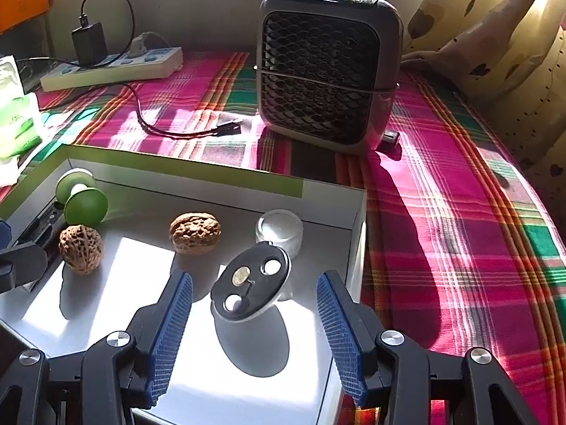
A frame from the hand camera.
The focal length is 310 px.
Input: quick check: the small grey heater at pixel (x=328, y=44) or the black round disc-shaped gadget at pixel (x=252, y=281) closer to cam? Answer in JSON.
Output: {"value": "black round disc-shaped gadget"}
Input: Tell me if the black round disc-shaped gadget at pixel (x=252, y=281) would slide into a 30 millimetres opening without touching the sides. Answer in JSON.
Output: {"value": false}
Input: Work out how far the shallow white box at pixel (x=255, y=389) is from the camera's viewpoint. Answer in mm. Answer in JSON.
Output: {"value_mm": 128}
